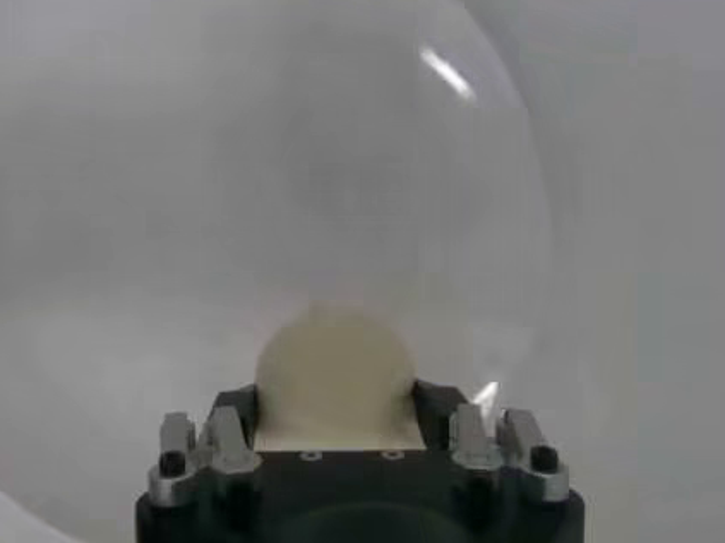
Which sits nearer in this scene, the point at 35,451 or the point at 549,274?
the point at 35,451

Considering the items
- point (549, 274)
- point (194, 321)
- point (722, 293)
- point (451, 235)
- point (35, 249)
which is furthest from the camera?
point (722, 293)

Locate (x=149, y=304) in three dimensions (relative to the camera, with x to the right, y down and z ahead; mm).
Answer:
(-103, 16, 265)

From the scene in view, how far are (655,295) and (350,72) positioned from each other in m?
0.239

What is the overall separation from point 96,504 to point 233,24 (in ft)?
0.778

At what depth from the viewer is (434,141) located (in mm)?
300

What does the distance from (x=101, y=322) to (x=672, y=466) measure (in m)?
0.367

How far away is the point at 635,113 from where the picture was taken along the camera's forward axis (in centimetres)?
35.7

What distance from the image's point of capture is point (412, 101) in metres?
0.294

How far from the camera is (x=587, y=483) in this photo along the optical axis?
366mm

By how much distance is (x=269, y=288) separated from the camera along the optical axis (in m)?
0.285

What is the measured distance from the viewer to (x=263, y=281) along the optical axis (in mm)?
284

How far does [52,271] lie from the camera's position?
9.70 inches

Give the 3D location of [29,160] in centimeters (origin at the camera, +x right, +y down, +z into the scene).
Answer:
(-14.8, -5.0, 23.8)

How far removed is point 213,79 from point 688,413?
36.3cm

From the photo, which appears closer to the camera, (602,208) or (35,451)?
(35,451)

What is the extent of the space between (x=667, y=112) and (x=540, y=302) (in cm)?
15.4

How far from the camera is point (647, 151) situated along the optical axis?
362 mm

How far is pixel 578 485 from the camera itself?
0.365 meters

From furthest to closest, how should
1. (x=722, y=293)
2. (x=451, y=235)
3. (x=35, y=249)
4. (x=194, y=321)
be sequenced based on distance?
1. (x=722, y=293)
2. (x=451, y=235)
3. (x=194, y=321)
4. (x=35, y=249)

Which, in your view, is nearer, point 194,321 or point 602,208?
point 194,321

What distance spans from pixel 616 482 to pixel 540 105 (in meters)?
0.241

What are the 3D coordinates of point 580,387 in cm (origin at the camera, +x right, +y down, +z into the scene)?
(13.2, 7.1, 35.8)
